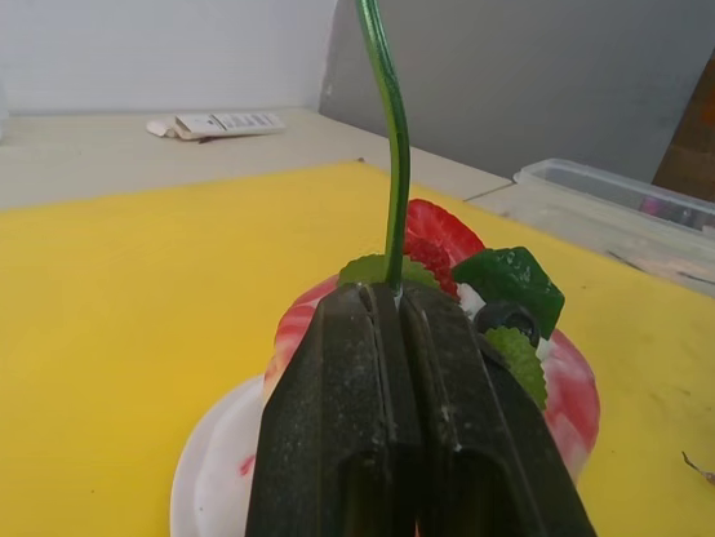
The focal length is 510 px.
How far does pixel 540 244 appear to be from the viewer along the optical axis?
408 mm

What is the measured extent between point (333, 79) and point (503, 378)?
781 millimetres

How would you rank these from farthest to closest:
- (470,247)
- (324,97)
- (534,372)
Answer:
(324,97) > (470,247) > (534,372)

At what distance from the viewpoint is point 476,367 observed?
0.216ft

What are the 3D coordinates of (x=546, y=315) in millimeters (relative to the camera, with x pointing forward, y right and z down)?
(114, 42, 10)

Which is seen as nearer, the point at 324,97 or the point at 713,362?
the point at 713,362

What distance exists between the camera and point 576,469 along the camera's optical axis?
0.360ft

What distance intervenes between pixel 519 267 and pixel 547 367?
0.022 metres

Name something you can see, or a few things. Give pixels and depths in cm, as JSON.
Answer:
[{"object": "cake", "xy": [543, 386], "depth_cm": 10.0}]

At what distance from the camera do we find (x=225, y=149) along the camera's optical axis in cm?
49.7

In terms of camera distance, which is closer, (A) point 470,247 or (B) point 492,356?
(B) point 492,356

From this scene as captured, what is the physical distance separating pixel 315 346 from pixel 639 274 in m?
0.402

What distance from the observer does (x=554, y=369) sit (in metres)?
0.114

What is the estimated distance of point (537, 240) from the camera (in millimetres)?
415

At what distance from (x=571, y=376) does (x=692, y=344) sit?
0.248 meters

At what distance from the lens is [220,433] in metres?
0.149

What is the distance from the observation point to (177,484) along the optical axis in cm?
13.5

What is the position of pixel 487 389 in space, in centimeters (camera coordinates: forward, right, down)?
(6.3, 1.6, 1.5)
